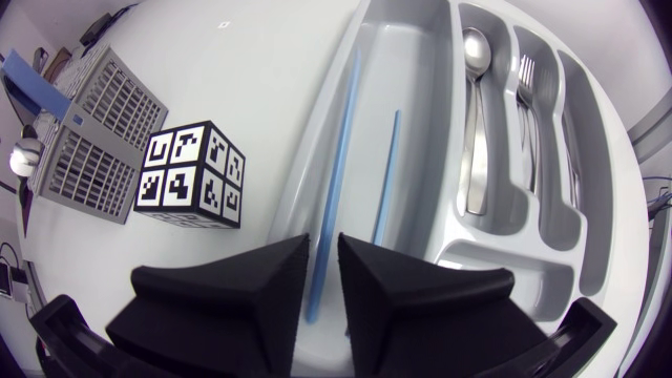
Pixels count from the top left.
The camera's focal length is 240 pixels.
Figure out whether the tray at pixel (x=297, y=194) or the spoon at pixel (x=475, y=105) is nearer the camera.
I'd say the tray.
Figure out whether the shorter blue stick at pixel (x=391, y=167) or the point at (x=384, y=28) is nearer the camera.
I'd say the shorter blue stick at pixel (x=391, y=167).
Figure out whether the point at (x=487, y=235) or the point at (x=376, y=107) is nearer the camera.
I'd say the point at (x=487, y=235).
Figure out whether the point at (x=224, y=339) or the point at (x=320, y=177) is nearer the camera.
I'd say the point at (x=224, y=339).
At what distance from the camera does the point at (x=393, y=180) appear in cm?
The depth is 16.9 cm.
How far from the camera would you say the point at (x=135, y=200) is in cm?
Around 12.5 cm.
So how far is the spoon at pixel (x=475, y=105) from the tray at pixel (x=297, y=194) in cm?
roughly 17.2 cm
